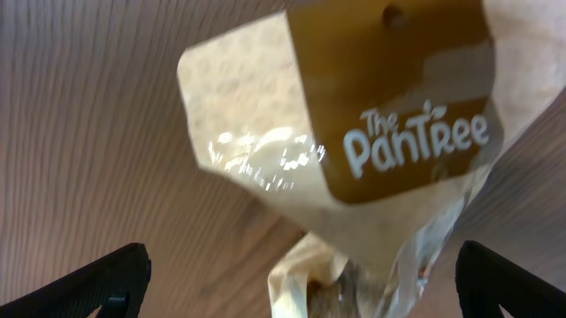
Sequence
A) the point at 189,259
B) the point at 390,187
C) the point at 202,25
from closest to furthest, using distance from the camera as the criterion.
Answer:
the point at 390,187
the point at 202,25
the point at 189,259

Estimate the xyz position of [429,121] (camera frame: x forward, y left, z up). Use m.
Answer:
(0.093, -0.047, 0.012)

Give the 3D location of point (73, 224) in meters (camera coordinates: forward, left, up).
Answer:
(0.169, 0.126, -0.039)

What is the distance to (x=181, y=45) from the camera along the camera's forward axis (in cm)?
11.5

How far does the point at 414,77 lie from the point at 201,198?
4.73 inches

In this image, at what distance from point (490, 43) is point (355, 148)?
0.062 metres

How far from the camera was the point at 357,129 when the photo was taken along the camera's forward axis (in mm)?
90

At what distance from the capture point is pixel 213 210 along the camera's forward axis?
0.163m

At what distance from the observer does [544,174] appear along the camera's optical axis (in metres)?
0.150

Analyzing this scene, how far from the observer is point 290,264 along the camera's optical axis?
0.159 meters

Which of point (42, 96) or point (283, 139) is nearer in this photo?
point (283, 139)

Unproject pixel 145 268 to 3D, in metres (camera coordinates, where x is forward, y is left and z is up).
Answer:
(0.094, 0.046, -0.036)

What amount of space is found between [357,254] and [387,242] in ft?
0.037

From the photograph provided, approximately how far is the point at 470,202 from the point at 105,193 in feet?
0.662

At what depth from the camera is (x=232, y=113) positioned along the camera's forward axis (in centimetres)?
9.7

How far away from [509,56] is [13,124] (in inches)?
8.32

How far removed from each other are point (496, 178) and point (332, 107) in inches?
4.68

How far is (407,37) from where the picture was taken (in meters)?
0.092

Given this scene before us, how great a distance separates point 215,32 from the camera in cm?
11.2

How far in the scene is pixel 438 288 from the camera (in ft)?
0.671

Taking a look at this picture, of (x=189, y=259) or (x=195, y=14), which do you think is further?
(x=189, y=259)

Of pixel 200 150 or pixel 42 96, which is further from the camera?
pixel 42 96

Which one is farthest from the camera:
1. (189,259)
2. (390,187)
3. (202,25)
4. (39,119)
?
(189,259)
